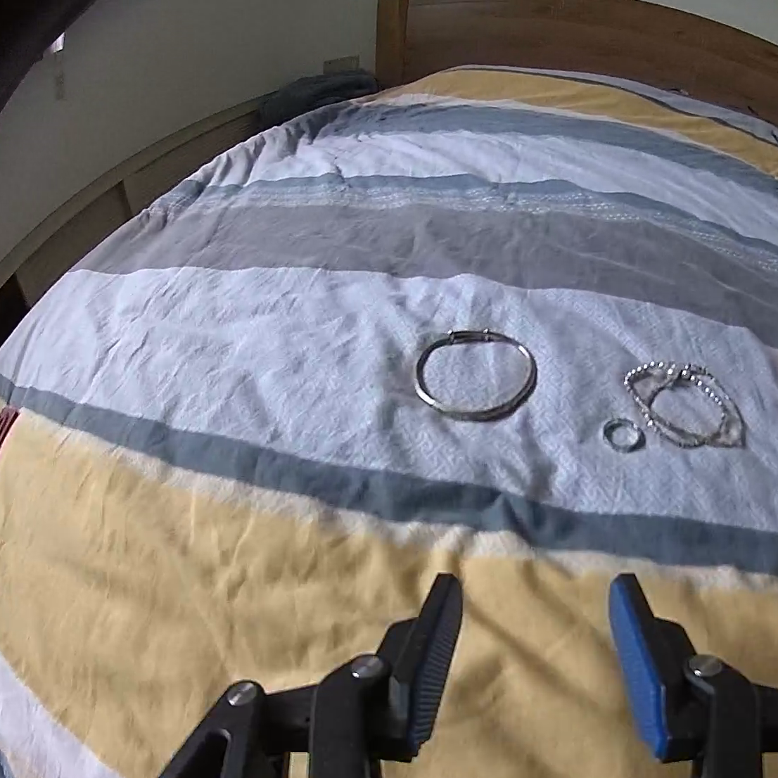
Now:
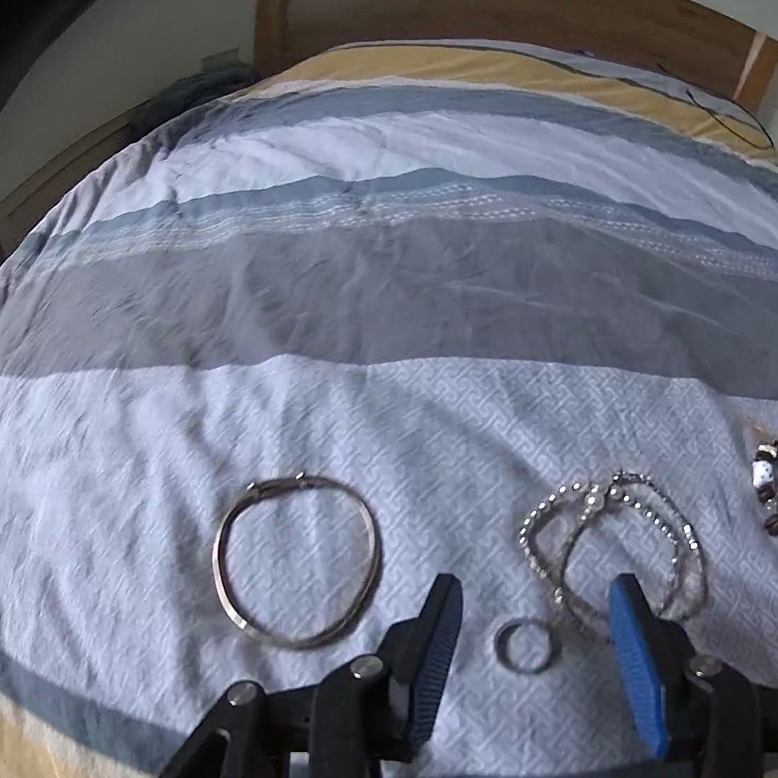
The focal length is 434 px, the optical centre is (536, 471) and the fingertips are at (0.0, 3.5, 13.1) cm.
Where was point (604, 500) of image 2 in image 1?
[678, 375]
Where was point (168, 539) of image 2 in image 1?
[379, 354]
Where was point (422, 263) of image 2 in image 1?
[560, 239]
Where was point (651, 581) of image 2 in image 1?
[706, 424]
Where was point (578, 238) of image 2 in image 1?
[670, 238]
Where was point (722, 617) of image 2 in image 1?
[755, 459]
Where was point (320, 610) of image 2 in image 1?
[491, 400]
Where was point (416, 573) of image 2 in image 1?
[559, 387]
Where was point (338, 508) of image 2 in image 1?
[509, 352]
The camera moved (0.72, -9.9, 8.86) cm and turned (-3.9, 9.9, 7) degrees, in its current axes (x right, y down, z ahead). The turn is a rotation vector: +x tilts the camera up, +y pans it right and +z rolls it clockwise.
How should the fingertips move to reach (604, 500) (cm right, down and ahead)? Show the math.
In image 1: (678, 375)
Lens distortion: small
Corrected for the turn = (678, 375) rotated by (3.9, -9.9, -7) degrees = (587, 336)
Disparity in y = 336 - 500 = -164 px
Pixels from centre = 336 - 471 = -135 px
Depth = (focal length * move down - pixels from centre * move ahead) / disparity = (434 * (-9.9) - (-135) * 8.86) / (-164) = (-4296.6 - (-1196.1)) / (-164) = -3100.5 / (-164) = 18.9 cm
Right of the camera = (x - centre x) * depth / focal length = (604 - 536) * 18.9 / 434 = 3.0 cm
Down from the camera = (y - centre y) * depth / focal length = (500 - 471) * 18.9 / 434 = 1.3 cm
From the fingertips = (right, down, depth) - fingertips = (3.0, 1.3, 18.9) - (0.0, 3.5, 13.1) = (3.0, -2.2, 5.8) cm
If I closed now, would that point be between the fingertips? no
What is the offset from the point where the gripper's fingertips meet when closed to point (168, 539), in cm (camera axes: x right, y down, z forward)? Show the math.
In image 1: (379, 354)
Lens distortion: too large to triangulate
Depth ≈ 12.9 cm
Right of the camera ≈ -15.2 cm
Down from the camera ≈ 2.8 cm
From the fingertips = (right, down, depth) - fingertips = (-15.2, 2.8, 12.9) - (0.0, 3.5, 13.1) = (-15.2, -0.7, -0.2) cm
If I closed now, would that point be between the fingertips? no
